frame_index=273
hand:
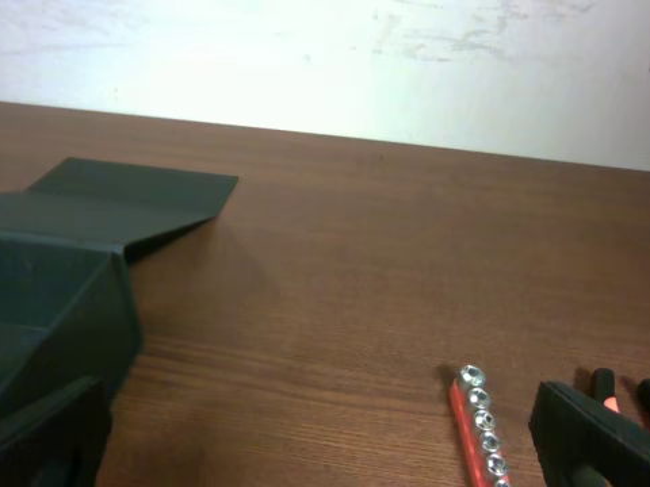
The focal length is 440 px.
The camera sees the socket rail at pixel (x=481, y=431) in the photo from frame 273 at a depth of 0.249 m.
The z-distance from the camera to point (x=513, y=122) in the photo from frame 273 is 0.572 m.
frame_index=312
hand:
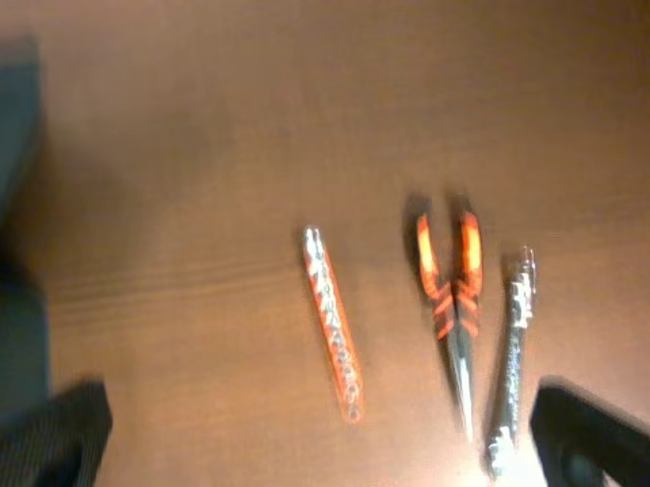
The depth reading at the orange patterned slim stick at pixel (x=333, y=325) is 0.345 m.
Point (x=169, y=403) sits 0.331 m from the camera.
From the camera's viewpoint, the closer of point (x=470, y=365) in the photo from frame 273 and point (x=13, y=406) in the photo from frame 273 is point (x=13, y=406) in the photo from frame 273.
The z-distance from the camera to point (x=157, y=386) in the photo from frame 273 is 0.274 m.
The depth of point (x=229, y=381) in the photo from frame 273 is 0.281 m.
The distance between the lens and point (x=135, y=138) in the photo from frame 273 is 0.561 m.
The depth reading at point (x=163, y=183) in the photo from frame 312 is 0.369 m.
